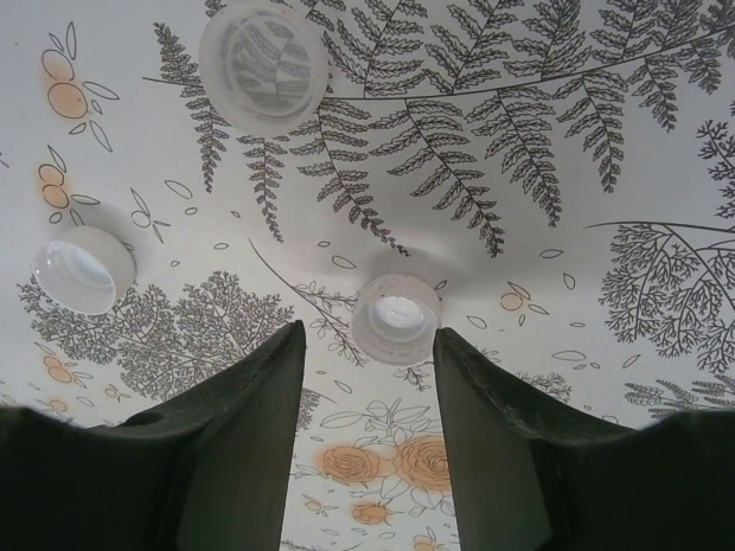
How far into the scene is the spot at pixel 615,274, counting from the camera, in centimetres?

14.7 centimetres

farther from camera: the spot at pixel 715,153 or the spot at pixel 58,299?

the spot at pixel 58,299

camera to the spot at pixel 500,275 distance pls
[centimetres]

15.3 centimetres

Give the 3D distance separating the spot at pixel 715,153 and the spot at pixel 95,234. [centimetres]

19.6 centimetres

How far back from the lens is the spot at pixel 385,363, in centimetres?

16.5 centimetres

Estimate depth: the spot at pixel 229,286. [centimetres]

17.3 centimetres

